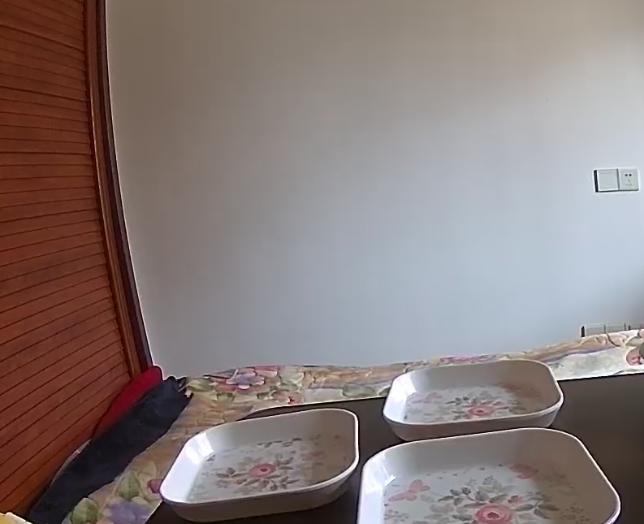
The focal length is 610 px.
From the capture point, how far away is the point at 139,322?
4.618 ft

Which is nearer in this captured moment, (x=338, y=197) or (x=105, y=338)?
(x=105, y=338)

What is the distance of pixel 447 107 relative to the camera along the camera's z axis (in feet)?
7.039

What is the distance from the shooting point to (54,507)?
0.820m

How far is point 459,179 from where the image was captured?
7.095 feet

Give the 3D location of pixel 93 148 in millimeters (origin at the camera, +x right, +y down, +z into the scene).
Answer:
(-529, -279, 1318)

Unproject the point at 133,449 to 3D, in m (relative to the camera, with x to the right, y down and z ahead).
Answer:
(-0.353, 0.319, 1.034)

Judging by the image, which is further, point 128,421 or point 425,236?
point 425,236

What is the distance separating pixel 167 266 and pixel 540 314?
146.5cm

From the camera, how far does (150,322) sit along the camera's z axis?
2.446m

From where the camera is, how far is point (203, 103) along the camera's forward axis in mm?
2305

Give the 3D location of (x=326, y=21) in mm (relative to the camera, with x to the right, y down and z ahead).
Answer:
(-23, -920, 2192)

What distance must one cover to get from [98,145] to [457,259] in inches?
53.60

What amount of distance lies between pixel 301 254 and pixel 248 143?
478mm

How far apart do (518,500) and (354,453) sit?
0.440 ft

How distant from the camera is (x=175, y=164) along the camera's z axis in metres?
2.351

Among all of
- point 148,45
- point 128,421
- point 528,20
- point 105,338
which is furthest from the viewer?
point 148,45

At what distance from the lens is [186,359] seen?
2.436 meters

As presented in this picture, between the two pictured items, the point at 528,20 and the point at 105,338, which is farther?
the point at 528,20

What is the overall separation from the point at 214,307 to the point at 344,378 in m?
1.038

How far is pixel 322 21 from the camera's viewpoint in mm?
2195

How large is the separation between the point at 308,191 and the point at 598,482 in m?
2.005

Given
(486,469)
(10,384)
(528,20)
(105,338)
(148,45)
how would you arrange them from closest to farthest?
(486,469) → (10,384) → (105,338) → (528,20) → (148,45)
